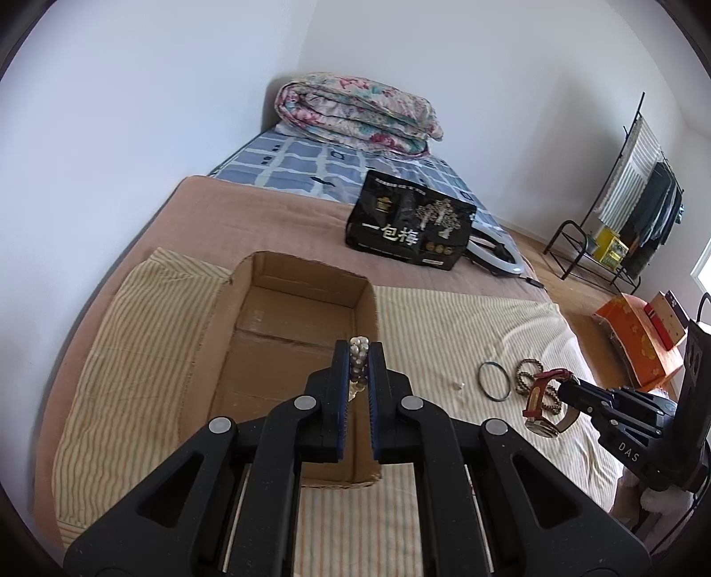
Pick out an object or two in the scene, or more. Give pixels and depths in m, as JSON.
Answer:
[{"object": "cardboard box", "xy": [307, 329], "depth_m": 0.342}]

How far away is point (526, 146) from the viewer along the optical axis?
1495 millimetres

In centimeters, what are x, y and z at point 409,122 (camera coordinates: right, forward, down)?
(22.8, 101.7, -67.5)

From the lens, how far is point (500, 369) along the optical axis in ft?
1.26

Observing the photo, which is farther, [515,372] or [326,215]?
[326,215]

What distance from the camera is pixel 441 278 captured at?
0.53m

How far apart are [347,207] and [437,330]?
35.0 cm

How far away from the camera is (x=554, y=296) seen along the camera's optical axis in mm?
1374

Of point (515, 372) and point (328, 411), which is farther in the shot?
point (515, 372)

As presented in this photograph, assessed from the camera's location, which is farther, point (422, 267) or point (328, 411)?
point (422, 267)

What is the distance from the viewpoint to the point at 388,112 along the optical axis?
98.5 centimetres

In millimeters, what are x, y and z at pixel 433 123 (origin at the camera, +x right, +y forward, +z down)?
(328, 1005, -674)

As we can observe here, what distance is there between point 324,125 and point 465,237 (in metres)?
0.83

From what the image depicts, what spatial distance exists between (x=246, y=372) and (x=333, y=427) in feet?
0.81

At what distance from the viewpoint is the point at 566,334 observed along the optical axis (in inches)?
20.16

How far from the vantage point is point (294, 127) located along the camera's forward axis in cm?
101.0

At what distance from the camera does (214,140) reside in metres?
0.60

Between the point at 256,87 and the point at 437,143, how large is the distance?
118.6cm
